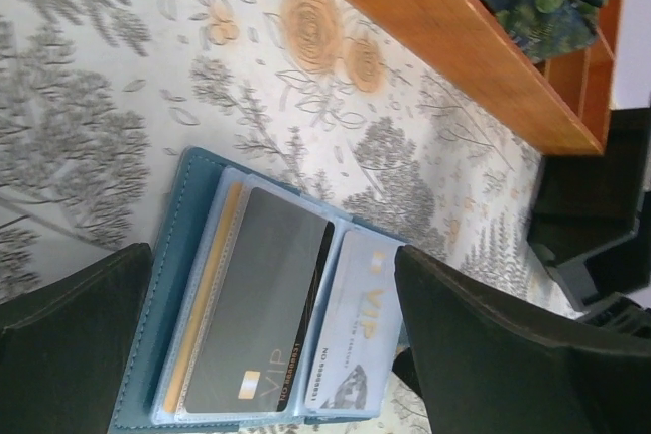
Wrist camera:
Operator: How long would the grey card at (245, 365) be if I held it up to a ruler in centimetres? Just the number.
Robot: 8.4
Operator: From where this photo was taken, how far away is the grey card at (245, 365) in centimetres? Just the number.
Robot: 16.9
